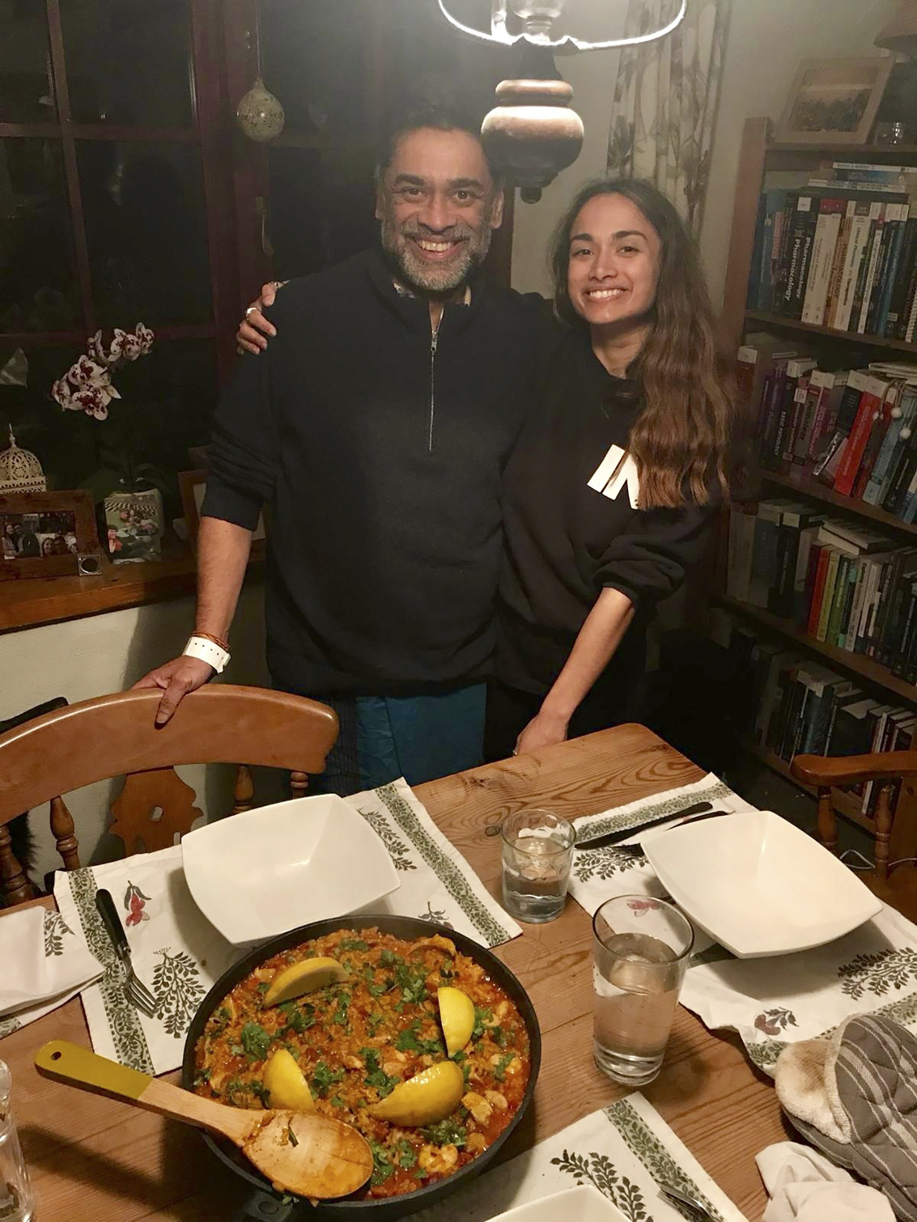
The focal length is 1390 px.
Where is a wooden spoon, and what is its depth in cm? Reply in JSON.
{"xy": [253, 1130], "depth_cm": 99.1}
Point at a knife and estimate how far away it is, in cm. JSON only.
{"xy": [641, 826], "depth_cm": 142.2}
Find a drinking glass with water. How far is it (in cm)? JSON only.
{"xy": [636, 984], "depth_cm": 112.3}
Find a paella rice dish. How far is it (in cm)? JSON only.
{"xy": [374, 1050], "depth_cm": 109.1}
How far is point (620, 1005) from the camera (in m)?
1.116
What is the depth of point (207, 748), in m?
1.539
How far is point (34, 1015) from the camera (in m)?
1.173
